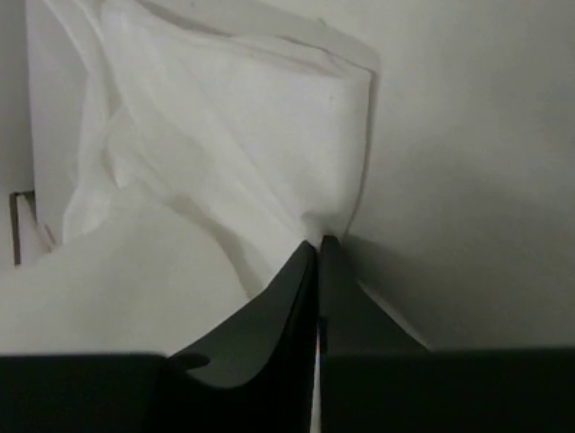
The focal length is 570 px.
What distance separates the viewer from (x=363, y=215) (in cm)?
13.7

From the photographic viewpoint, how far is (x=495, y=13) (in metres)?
0.095

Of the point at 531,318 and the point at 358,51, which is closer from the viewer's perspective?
the point at 531,318

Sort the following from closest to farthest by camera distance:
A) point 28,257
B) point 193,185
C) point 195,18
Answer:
point 195,18 < point 193,185 < point 28,257

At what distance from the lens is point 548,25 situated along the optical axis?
0.287 ft

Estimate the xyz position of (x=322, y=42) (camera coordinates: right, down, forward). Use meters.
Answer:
(0.009, -0.043, 0.137)

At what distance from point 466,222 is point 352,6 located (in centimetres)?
5.5

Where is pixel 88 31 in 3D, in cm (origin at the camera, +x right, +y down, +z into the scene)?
(-9.4, -8.8, 27.1)

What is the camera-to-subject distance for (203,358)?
7.8cm

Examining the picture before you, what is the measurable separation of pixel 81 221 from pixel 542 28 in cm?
26.5

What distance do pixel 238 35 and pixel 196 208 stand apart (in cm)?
7.1

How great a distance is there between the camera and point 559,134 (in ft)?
0.295

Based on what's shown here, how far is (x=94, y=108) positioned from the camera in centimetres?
28.6

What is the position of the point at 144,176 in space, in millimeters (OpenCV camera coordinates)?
(-59, -17, 243)

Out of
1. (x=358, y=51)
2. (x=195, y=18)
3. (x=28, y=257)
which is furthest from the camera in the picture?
(x=28, y=257)

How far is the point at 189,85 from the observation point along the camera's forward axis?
19.4cm

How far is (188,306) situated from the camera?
0.677 feet

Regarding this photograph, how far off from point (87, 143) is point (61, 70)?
0.084 metres

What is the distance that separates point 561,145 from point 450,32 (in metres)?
0.031

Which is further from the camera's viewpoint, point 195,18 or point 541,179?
point 195,18

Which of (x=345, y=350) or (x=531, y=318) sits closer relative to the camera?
(x=345, y=350)

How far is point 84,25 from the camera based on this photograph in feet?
0.900

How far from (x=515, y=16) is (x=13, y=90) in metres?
0.505
